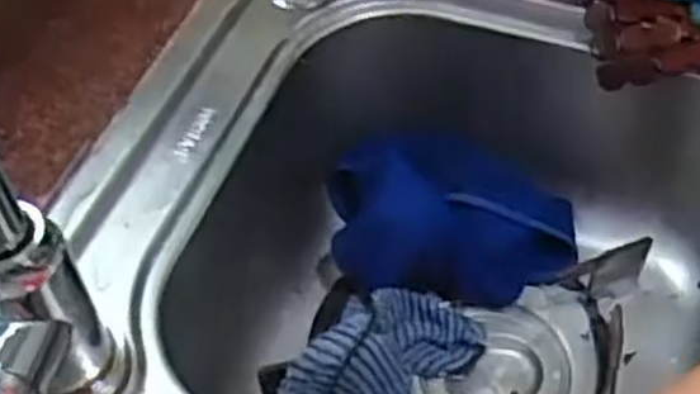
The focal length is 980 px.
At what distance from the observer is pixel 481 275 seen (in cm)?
65.3

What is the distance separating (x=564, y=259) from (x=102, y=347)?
32.8 cm

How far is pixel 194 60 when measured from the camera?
1.889 feet

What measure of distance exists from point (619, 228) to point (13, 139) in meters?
0.383

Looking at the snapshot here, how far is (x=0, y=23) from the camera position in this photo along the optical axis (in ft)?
1.761

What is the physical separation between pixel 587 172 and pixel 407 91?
134 mm

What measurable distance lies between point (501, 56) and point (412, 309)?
0.176 meters

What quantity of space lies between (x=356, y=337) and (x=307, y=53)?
177 mm

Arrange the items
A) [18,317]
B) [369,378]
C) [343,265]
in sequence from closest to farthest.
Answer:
[18,317], [369,378], [343,265]

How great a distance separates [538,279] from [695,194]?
0.391ft

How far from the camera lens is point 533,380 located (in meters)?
0.626

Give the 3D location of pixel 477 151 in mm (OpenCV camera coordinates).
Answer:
(87, -31, 664)

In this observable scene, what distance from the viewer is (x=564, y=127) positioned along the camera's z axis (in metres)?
0.632

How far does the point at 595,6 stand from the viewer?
1.929 feet

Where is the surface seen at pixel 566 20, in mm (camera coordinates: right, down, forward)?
(134, -109, 595)

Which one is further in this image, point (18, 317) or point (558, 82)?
point (558, 82)

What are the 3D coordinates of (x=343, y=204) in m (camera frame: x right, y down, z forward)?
(-0.004, 0.005, 0.687)

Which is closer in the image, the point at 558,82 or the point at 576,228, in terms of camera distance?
the point at 558,82

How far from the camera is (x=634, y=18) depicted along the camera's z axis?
0.579 meters

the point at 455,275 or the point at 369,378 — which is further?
the point at 455,275

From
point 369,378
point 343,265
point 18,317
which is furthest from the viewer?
point 343,265

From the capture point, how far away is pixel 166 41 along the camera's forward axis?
0.581 metres

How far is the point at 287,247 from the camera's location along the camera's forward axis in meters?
0.658
